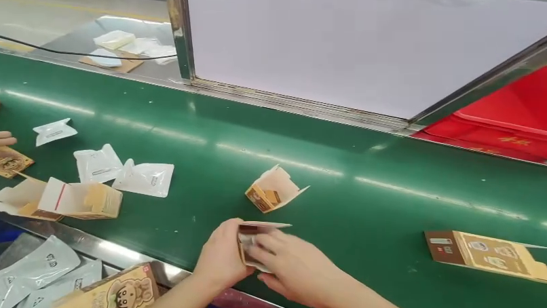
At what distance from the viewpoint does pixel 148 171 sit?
508 mm

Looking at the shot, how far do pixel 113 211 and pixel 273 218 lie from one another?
0.364 m

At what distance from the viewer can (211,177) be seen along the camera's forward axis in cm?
56.4

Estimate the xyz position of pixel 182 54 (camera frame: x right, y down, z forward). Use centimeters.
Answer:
(-27.7, -41.7, 58.0)

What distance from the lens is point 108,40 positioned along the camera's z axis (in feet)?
2.561

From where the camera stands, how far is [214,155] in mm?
603

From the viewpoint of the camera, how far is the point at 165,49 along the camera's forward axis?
0.832 meters

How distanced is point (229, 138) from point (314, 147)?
14.32 inches

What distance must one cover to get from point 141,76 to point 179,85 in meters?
0.180

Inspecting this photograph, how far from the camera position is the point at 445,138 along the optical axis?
0.879 m

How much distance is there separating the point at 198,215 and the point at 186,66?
60.2 cm

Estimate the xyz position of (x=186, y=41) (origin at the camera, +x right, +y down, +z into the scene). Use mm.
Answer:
(-243, -437, 534)

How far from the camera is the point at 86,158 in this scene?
487 millimetres

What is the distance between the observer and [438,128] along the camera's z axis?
2.709 ft

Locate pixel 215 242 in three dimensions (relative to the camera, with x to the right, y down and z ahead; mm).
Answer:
(-95, 187, 365)

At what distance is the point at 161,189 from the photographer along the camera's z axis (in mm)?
507

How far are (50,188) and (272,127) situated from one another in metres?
0.708

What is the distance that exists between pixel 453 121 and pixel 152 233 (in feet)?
3.030
